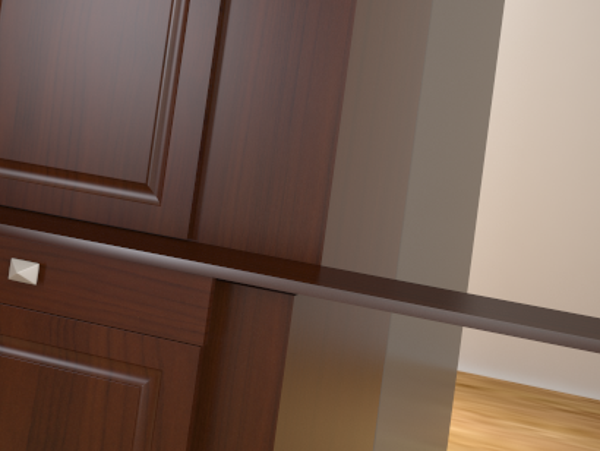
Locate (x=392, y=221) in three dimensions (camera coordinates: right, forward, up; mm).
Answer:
(182, 2578, 9)

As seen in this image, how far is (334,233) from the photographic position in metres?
2.18

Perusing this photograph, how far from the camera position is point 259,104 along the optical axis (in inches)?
84.4

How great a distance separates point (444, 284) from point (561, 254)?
87.8 inches

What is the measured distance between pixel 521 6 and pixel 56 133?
343cm

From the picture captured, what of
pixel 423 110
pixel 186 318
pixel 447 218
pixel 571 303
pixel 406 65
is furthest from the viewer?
pixel 571 303

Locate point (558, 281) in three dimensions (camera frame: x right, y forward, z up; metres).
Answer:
(1.04, 5.35, -0.22)

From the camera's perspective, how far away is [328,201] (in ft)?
6.96

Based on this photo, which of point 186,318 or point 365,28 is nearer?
point 186,318

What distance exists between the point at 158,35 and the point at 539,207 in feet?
11.2

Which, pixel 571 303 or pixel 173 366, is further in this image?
pixel 571 303

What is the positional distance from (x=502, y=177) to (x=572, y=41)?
24.8 inches

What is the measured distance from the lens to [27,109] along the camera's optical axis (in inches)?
88.6

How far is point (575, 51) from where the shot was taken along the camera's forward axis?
17.2 feet

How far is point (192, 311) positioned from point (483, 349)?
11.8 ft

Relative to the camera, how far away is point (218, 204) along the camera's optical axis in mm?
2178

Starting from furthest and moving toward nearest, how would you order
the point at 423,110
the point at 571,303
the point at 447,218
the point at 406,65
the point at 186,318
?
the point at 571,303, the point at 447,218, the point at 423,110, the point at 406,65, the point at 186,318

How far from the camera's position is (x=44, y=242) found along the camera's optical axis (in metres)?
2.06

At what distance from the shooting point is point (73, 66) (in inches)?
87.4

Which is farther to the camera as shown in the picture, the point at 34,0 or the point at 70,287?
the point at 34,0

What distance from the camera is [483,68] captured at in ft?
10.9

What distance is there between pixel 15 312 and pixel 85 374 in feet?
0.50

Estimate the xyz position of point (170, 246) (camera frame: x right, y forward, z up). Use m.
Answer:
(-0.21, 2.10, -0.03)
